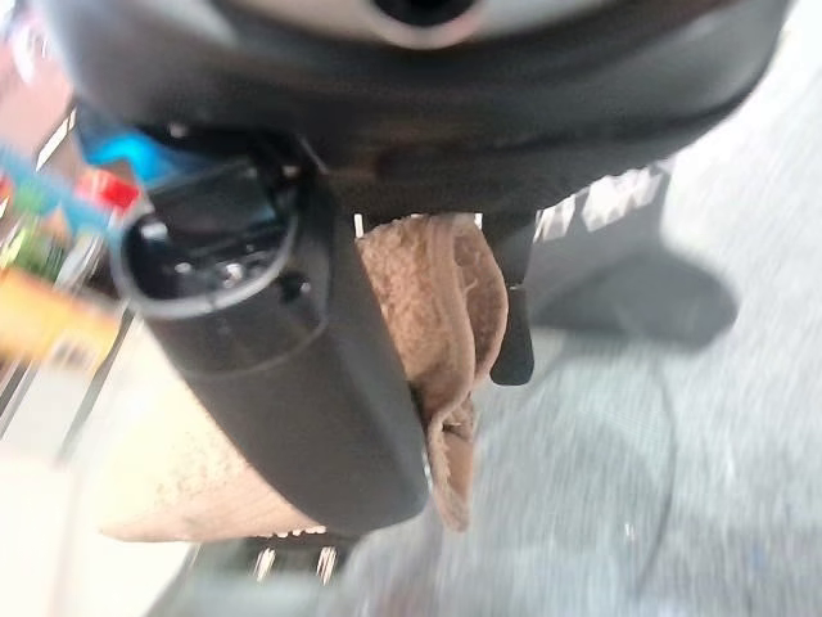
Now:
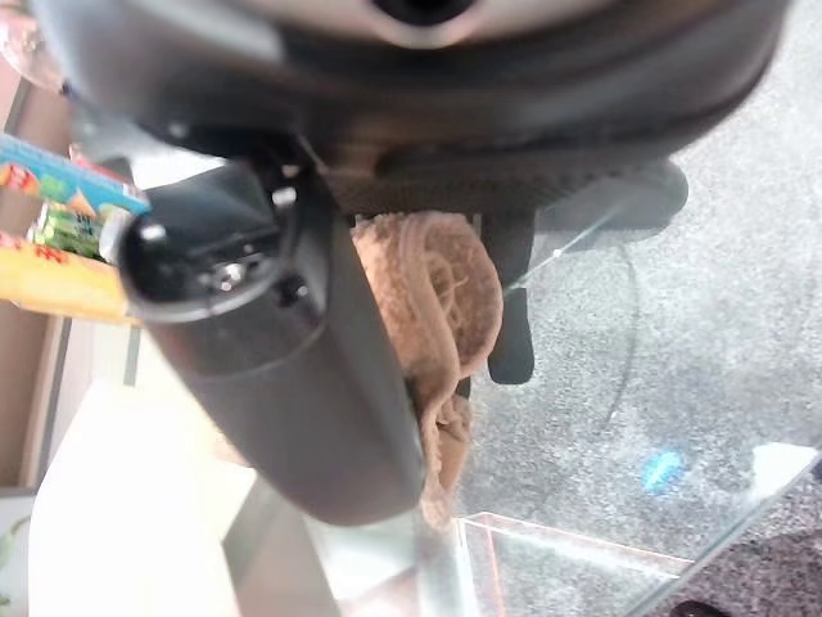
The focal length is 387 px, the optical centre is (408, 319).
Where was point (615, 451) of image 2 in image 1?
out of view
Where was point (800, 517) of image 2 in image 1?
out of view
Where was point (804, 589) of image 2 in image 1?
out of view
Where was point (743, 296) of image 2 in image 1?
[813, 442]
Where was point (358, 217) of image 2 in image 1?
moved
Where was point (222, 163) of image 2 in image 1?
moved
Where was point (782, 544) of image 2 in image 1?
out of view
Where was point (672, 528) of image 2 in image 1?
out of view
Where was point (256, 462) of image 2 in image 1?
on the gripper
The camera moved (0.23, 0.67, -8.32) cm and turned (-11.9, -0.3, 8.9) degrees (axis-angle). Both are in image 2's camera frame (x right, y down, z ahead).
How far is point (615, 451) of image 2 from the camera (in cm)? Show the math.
Same point in image 1: out of view, so can't triangulate
Estimated depth ≈ 48.0 cm
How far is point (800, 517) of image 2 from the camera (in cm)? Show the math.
Same point in image 1: out of view, so can't triangulate
Estimated depth ≈ 38.3 cm
